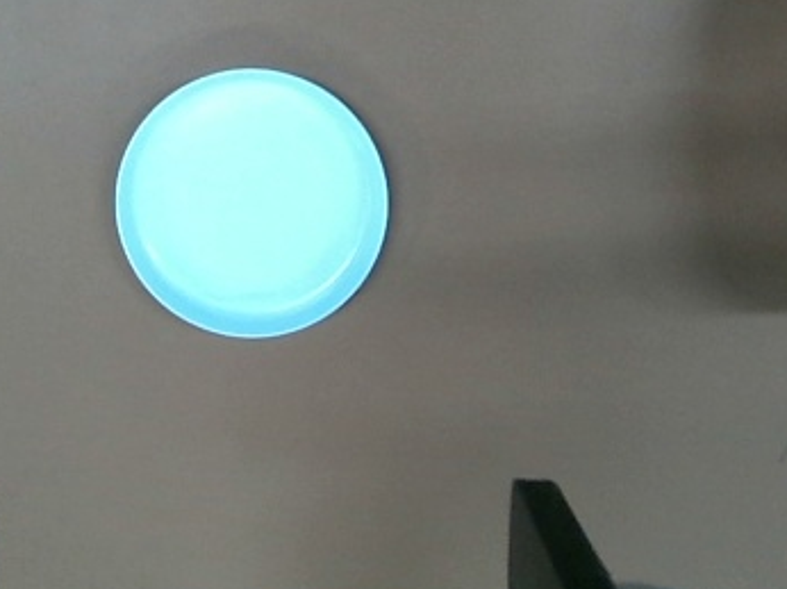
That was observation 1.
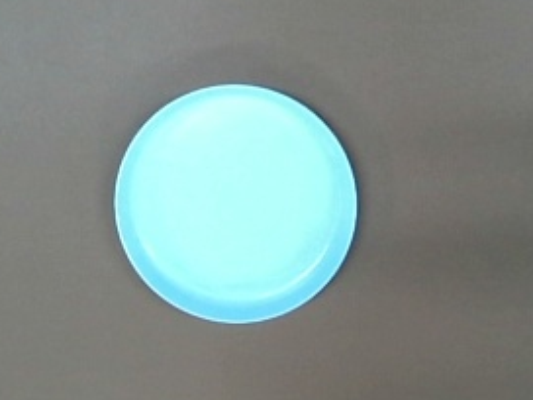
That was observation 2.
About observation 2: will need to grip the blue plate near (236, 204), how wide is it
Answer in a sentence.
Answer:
I'd put it at 18.8 centimeters.
